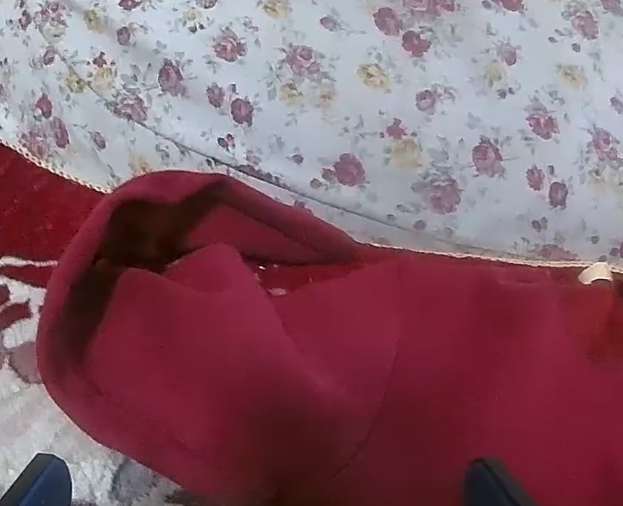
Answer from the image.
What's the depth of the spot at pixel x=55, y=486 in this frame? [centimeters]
9 cm

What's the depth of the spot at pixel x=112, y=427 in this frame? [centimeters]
16 cm

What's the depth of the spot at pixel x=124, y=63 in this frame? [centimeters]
36 cm

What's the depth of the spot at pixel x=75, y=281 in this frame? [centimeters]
19 cm

